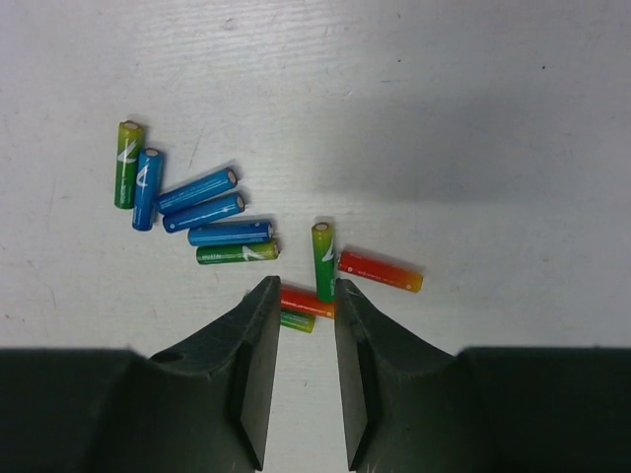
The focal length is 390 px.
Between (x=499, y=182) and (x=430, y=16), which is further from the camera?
(x=499, y=182)

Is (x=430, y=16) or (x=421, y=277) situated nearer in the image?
(x=430, y=16)

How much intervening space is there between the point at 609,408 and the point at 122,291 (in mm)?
248

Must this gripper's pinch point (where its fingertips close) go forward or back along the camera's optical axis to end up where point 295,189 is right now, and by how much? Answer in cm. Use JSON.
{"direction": "forward", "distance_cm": 3.9}

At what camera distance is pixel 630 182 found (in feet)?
0.547

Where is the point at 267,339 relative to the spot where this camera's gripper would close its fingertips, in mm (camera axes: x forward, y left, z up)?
(-42, 10, -10)

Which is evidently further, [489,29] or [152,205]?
[152,205]

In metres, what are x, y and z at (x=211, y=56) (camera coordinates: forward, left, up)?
(0.163, 0.043, 0.076)

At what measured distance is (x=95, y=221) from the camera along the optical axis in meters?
0.211

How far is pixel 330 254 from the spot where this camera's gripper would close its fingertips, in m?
0.048

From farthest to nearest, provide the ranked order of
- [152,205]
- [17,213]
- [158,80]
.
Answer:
[17,213] > [152,205] > [158,80]

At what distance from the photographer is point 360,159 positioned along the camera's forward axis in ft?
0.579

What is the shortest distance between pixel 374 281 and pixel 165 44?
149mm

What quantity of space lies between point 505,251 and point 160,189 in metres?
0.175

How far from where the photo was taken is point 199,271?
0.219 metres

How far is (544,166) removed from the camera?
0.168 metres

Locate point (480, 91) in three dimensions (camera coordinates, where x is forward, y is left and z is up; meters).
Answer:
(0.157, -0.068, 0.059)

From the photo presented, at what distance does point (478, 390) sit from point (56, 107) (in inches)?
8.49

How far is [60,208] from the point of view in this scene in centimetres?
21.0

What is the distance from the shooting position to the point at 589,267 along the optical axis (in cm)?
18.9

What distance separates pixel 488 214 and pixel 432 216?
0.026 m

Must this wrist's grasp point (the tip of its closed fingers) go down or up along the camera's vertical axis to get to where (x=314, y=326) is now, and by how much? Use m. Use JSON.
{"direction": "down", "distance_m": 0.035}

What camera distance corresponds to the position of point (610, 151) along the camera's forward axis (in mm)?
161

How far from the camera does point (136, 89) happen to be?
0.173 metres

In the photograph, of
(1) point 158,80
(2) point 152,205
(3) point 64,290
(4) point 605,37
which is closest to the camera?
(4) point 605,37

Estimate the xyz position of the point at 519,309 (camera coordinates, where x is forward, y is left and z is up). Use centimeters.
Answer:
(20.6, -11.0, -4.0)

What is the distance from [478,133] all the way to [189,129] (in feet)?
0.423
